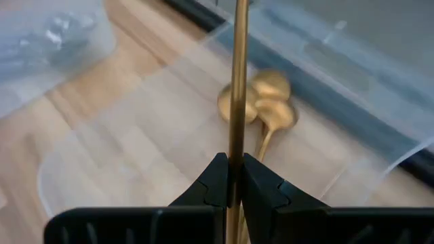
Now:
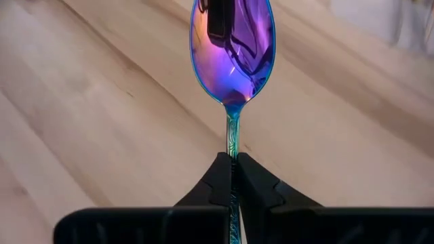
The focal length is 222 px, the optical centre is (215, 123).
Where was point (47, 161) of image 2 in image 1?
out of view
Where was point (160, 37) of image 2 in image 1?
out of view
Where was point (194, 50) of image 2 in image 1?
moved
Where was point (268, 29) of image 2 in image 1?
moved
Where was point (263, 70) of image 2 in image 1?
moved
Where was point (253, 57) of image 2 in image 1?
moved
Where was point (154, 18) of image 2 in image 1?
out of view
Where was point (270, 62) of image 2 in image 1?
moved
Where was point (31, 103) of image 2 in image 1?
out of view
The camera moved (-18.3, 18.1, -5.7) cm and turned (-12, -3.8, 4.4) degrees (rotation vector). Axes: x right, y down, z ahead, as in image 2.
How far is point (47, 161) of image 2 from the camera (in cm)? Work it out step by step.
In image 1: out of view, so can't triangulate
Estimated depth ≈ 24.3 cm
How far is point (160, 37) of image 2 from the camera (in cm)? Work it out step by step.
In image 1: out of view, so can't triangulate
Estimated depth ≈ 26.6 cm
